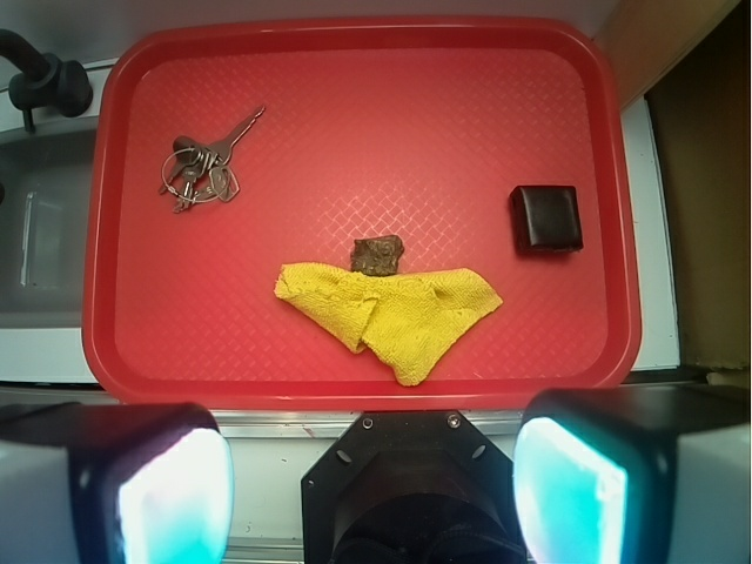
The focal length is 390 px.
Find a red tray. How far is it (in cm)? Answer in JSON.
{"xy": [353, 35], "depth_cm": 31.3}
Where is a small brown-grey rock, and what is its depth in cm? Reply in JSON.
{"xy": [377, 255], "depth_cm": 29.3}
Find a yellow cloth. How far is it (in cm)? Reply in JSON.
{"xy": [394, 308], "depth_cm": 28.6}
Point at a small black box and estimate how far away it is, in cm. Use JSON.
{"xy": [545, 217], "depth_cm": 28.4}
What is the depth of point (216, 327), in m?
0.301
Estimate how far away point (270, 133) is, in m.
0.315
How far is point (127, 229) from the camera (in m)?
0.312
